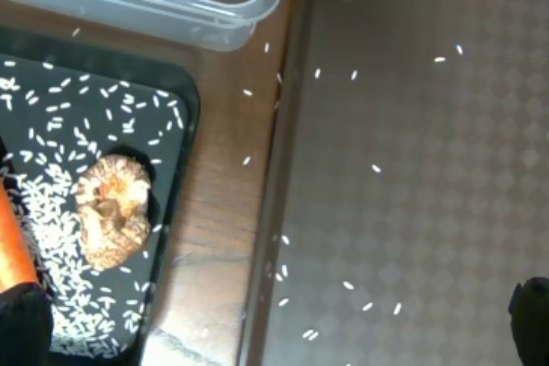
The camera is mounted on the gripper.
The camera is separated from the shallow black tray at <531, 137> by 13 in.
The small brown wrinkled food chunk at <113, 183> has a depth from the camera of 11 in.
